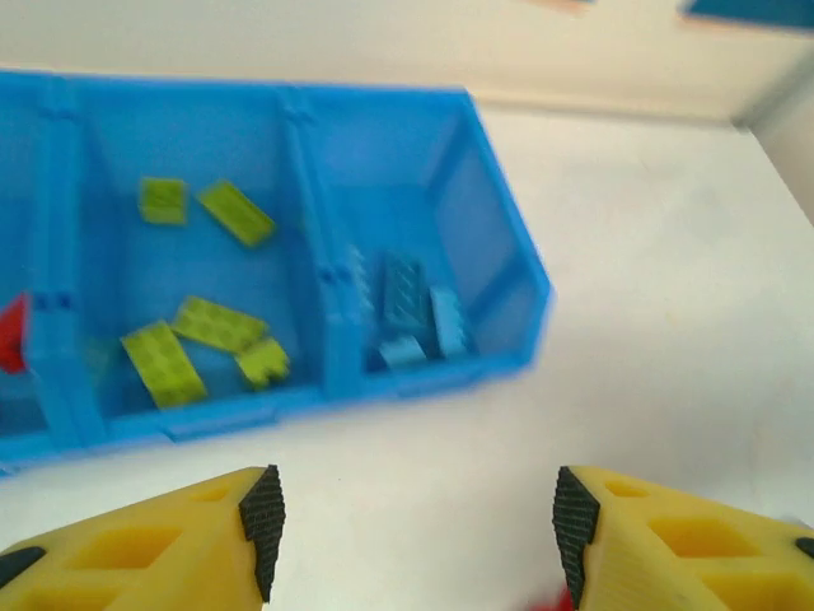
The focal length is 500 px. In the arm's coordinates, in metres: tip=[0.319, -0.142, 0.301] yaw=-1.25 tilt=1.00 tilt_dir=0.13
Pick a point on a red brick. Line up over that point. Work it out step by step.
Red brick: pixel (12, 334)
Going straight down, the gripper lands at: (294, 565)
Error right in the picture ~ -0.195 m
Error up in the picture ~ 0.128 m
Picture right, in the arm's axes = (cos(yaw), sin(yaw)) = (cos(-1.25), sin(-1.25)) = (0.315, -0.949)
Picture up, in the arm's axes = (-sin(yaw), cos(yaw)) = (0.949, 0.315)
Move = error right * picture right + error up * picture up = -0.195 * (0.315, -0.949) + 0.128 * (0.949, 0.315) = (0.060, 0.225) m
Target = tip + move = (0.319, -0.142) + (0.060, 0.225) = (0.379, 0.083) m
Length of the move = sqrt(0.060**2 + 0.225**2) = 0.233 m
Lined up before moving (within 0.02 m)? 0.233 >= 0.02, so no
